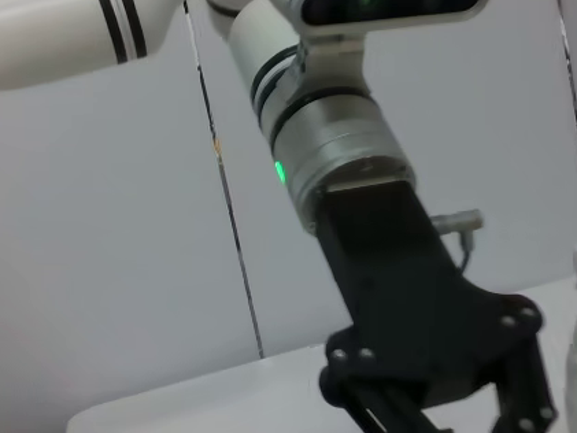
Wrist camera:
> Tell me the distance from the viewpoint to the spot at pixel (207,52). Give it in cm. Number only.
86.7
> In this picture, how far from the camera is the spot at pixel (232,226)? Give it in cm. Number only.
89.7
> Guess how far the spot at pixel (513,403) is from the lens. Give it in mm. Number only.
357
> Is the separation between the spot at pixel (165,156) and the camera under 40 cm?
No
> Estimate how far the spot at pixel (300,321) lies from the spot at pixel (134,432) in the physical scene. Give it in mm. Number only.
231
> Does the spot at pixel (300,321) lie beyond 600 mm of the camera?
Yes
